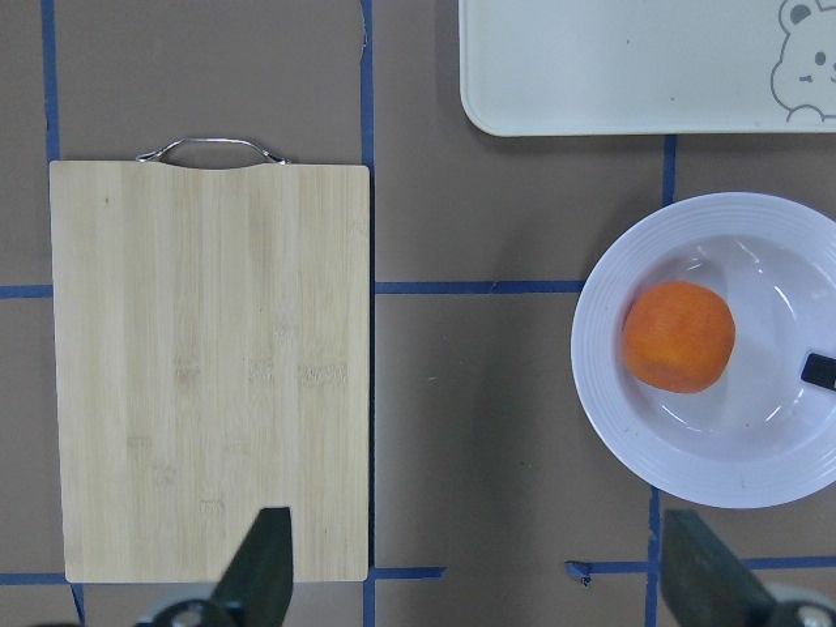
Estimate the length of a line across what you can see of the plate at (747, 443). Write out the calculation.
True span: about 23.8 cm
Edges: (703, 196), (703, 503)
Span in the image = 503 - 196 = 307 px
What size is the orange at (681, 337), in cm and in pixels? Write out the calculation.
True span: about 7.8 cm
Edges: (626, 319), (729, 353)
Span in the image = sqrt((729 - 626)^2 + (353 - 319)^2) = 108 px
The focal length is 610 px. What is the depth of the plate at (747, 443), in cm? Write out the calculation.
Depth = focal length * true span / span in the image = 610 * 23.8 / 307 = 47.3 cm
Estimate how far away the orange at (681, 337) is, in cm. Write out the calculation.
Depth = focal length * true span / span in the image = 610 * 7.8 / 108 = 44.1 cm
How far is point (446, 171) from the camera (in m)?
0.477
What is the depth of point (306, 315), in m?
0.473
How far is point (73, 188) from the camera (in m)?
0.459
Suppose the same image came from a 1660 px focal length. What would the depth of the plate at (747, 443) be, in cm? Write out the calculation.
Depth = focal length * true span / span in the image = 1660 * 23.8 / 307 = 128.7 cm
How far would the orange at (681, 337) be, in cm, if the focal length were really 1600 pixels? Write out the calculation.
Depth = focal length * true span / span in the image = 1600 * 7.8 / 108 = 115.6 cm
